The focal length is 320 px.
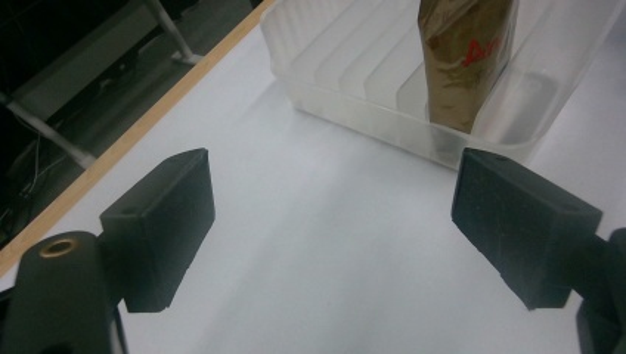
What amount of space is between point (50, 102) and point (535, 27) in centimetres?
176.2

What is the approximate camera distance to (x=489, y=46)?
0.17 metres

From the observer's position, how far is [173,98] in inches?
16.58

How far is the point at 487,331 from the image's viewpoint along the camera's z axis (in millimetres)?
185

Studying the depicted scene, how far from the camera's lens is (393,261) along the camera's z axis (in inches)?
8.71

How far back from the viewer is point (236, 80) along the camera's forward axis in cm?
40.2

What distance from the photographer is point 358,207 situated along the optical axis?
25.3 cm

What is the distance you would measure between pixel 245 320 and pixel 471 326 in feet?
0.48

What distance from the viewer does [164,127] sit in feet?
1.26

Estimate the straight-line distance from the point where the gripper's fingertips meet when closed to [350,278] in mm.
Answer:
138

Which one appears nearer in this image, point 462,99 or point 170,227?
point 170,227

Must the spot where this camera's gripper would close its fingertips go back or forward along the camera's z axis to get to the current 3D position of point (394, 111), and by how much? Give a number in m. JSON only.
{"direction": "forward", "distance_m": 0.120}

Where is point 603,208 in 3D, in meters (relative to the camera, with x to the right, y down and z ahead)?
(0.189, 0.020, 0.207)

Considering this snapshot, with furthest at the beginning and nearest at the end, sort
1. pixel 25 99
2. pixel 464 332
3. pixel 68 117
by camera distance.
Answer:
pixel 68 117, pixel 25 99, pixel 464 332

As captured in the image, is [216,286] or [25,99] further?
[25,99]

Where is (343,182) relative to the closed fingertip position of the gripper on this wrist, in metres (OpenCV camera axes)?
(0.021, 0.009, 0.162)

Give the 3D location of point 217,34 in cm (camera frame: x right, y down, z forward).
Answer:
(-55.9, -83.6, 186.7)

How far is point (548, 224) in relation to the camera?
0.07 metres

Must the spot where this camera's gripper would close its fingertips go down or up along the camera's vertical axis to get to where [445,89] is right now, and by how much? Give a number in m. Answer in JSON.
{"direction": "up", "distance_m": 0.047}

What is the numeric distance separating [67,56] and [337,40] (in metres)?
1.61

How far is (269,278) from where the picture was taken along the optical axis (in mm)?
237

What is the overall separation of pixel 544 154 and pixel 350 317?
18.8cm

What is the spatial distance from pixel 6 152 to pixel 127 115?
0.57 metres

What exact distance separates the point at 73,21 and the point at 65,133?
56.0cm

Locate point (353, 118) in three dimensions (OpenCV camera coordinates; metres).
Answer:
(0.034, -0.050, 0.271)

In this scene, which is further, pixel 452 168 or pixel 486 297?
pixel 452 168

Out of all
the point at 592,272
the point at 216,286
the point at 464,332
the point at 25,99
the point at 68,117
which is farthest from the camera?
the point at 68,117
